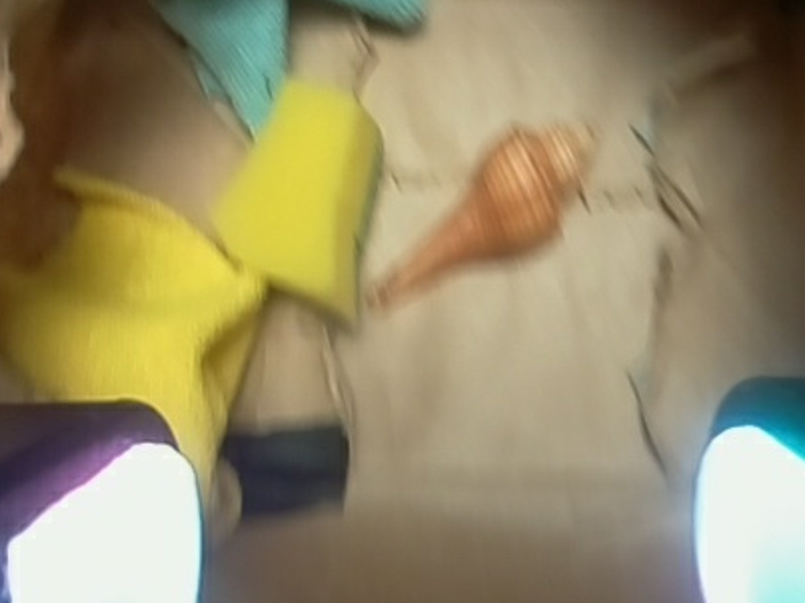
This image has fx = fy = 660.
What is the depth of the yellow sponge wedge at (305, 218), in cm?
19.1
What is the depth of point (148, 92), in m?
0.218
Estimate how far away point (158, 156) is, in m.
0.214
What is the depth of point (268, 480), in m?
0.200
